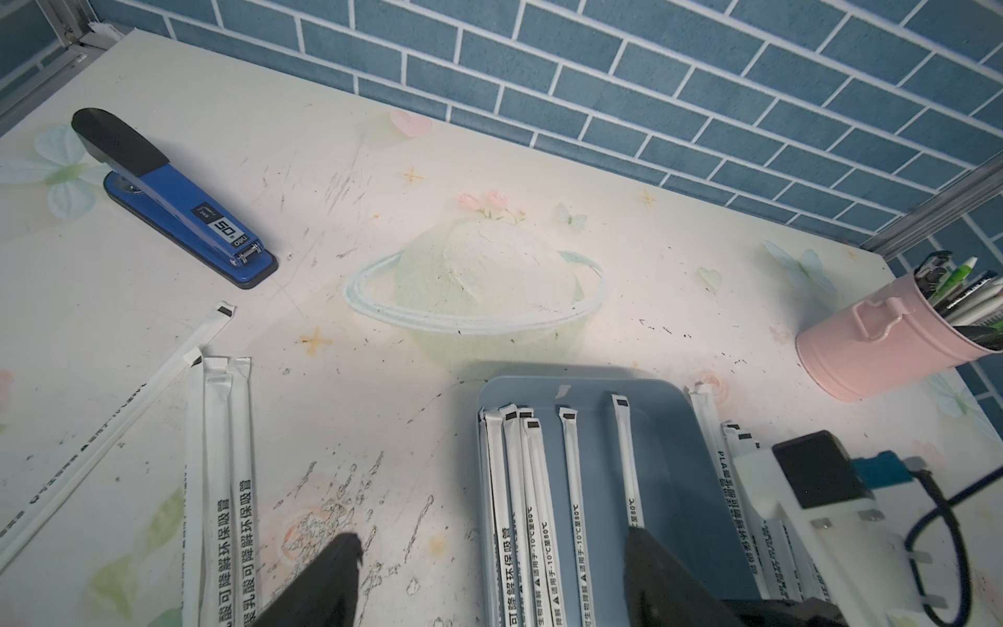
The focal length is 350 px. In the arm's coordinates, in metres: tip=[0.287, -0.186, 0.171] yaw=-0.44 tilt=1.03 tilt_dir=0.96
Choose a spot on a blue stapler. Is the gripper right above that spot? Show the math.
Blue stapler: at (144, 184)
Where the gripper would land: (419, 550)
Offset right in the image ~ -0.225 m
Offset up in the image ~ 0.213 m
Image right, in the arm's axes = (cos(yaw), sin(yaw)) = (cos(-0.44), sin(-0.44)) = (0.905, -0.426)
Image up, in the arm's axes = (-sin(yaw), cos(yaw)) = (0.426, 0.905)
Move = offset right * image right + offset up * image up = -0.225 * (0.905, -0.426) + 0.213 * (0.426, 0.905) = (-0.113, 0.289) m
Target = tip + move = (0.287, -0.186) + (-0.113, 0.289) = (0.174, 0.103) m
Distance to move = sqrt((-0.113)**2 + 0.289**2) = 0.310 m
Lined up (within 0.02 m)? 0.310 >= 0.02, so no
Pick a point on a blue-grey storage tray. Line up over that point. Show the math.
Blue-grey storage tray: at (687, 519)
Where the gripper would land: (419, 550)
Offset right in the image ~ 0.206 m
Offset up in the image ~ 0.021 m
Image right, in the arm's axes = (cos(yaw), sin(yaw)) = (cos(-0.44), sin(-0.44)) = (0.905, -0.426)
Image up, in the arm's axes = (-sin(yaw), cos(yaw)) = (0.426, 0.905)
Move = offset right * image right + offset up * image up = 0.206 * (0.905, -0.426) + 0.021 * (0.426, 0.905) = (0.195, -0.069) m
Target = tip + move = (0.287, -0.186) + (0.195, -0.069) = (0.482, -0.255) m
Distance to move = sqrt(0.195**2 + (-0.069)**2) = 0.207 m
Lined up already (within 0.02 m)? 0.207 >= 0.02, so no
